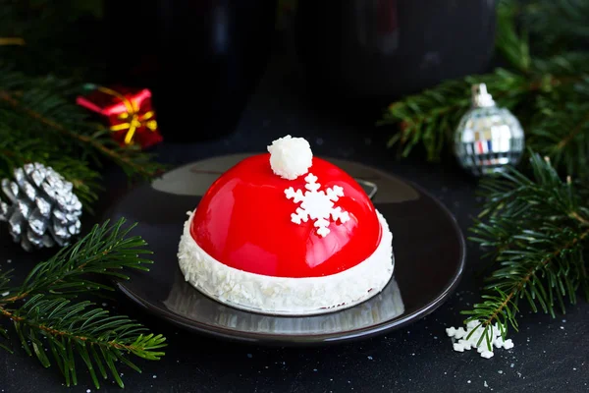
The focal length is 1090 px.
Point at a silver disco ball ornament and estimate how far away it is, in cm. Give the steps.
Location: (488, 136)
Edges: (481, 84), (492, 172)
Span in the image = √((492 - 481)² + (172 - 84)²) = 89 px
Physical span ≈ 4.7 cm
Depth = focal length × physical span / span in the image = 1090 × 4.7 / 89 = 57.6 cm
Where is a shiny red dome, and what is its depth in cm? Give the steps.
Location: (269, 226)
Edges: (194, 214), (379, 232)
Span in the image = √((379 - 194)² + (232 - 214)²) = 186 px
Physical span ≈ 7.7 cm
Depth = focal length × physical span / span in the image = 1090 × 7.7 / 186 = 45.1 cm
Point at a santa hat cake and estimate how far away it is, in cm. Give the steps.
Location: (286, 236)
Edges: (184, 230), (390, 242)
Span in the image = √((390 - 184)² + (242 - 230)²) = 206 px
Physical span ≈ 8.5 cm
Depth = focal length × physical span / span in the image = 1090 × 8.5 / 206 = 45.0 cm
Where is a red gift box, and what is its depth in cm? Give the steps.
Location: (126, 114)
Edges: (92, 91), (162, 140)
Span in the image = √((162 - 92)² + (140 - 91)²) = 85 px
Physical span ≈ 4.5 cm
Depth = focal length × physical span / span in the image = 1090 × 4.5 / 85 = 57.7 cm
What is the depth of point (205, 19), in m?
0.565
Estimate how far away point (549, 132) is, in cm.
58.7
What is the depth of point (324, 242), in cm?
44.8
